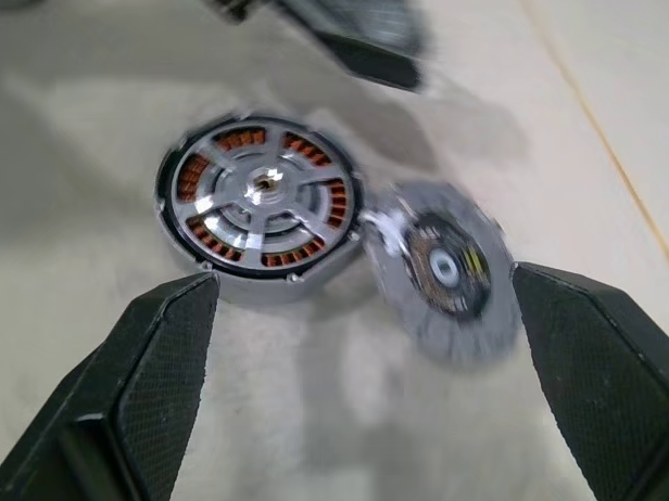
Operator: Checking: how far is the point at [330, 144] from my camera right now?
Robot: 21.4 centimetres
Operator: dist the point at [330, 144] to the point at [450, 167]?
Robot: 6.8 centimetres
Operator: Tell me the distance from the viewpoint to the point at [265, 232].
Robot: 18.7 centimetres
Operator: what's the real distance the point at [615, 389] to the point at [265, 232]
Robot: 14.4 centimetres
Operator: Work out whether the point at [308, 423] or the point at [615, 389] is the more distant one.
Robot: the point at [308, 423]
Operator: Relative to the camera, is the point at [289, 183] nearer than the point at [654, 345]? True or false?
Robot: false
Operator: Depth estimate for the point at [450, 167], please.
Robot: 23.4 centimetres
